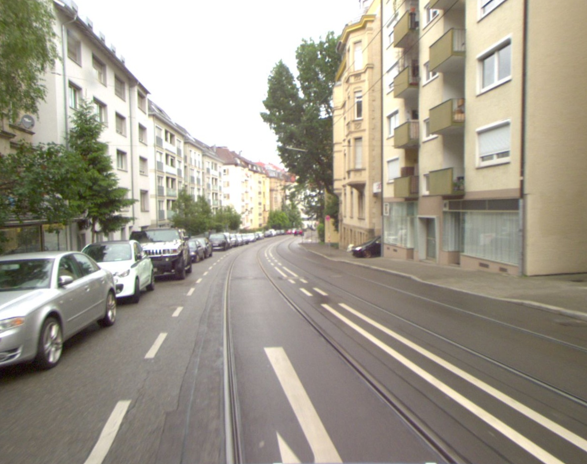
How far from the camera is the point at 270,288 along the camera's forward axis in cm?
1369

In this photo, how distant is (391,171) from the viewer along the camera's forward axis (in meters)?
27.0

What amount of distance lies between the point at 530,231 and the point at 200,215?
39.8m

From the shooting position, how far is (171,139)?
186 ft

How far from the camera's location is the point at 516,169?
1459 cm

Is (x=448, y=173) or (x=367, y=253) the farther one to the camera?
(x=367, y=253)

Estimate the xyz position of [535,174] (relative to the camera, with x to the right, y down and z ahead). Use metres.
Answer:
(7.24, -1.70, 13.89)

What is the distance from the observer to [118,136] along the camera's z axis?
112ft

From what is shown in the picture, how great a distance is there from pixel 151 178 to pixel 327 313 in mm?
36390

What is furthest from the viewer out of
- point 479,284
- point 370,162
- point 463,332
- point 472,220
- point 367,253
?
point 370,162

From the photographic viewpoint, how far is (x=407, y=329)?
304 inches

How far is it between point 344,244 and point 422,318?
35242 mm

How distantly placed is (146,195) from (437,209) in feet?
95.3

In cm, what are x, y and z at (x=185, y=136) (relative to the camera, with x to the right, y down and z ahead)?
(-1546, -1339, 6389)

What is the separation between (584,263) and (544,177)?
2.99 metres

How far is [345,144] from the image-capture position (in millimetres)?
43069

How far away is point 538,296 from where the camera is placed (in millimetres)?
10768

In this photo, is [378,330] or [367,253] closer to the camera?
[378,330]

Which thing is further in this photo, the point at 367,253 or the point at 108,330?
the point at 367,253

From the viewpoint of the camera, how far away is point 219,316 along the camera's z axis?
9.01 metres

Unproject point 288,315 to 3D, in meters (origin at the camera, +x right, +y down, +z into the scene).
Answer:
(-0.13, 1.69, 9.15)

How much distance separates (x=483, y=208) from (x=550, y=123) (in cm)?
381

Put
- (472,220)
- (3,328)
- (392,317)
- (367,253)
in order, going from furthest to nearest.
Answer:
(367,253) → (472,220) → (392,317) → (3,328)
